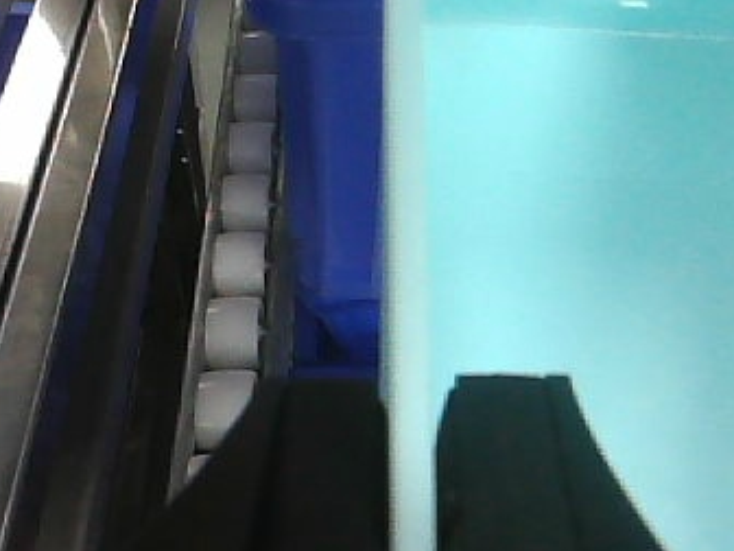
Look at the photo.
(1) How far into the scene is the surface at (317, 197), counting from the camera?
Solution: 42.0 cm from the camera.
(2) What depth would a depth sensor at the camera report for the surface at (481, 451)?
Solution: 9.7 cm, roughly.
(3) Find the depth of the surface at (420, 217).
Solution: About 11.9 cm from the camera.
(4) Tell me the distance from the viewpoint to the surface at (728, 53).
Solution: Depth: 23.8 cm.
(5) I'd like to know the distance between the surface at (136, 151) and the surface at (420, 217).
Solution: It comes to 42.3 cm.
